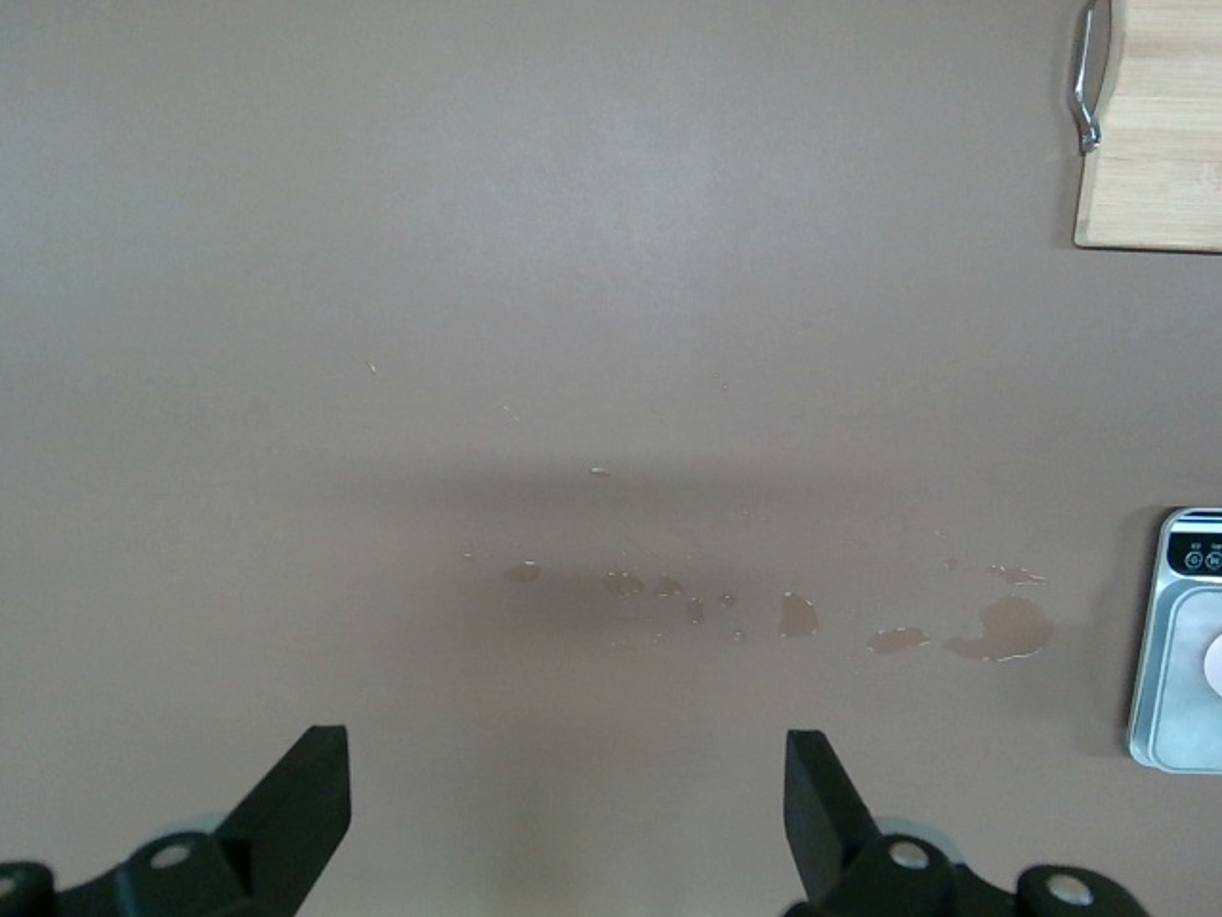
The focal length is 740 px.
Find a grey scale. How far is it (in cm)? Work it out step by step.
Position in the image: (1188, 640)
Endpoints: (1174, 512), (1174, 772)
Apparent size = 772 - 512 = 260 px
True size ~ 19.3 cm
Distance = focal length * true size / apparent size = 740 * 19.3 / 260 = 54.9 cm
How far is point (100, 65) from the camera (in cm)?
49.2
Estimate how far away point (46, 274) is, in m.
0.520
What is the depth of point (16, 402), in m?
0.538
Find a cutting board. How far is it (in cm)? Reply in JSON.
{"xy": [1150, 125], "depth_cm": 47.8}
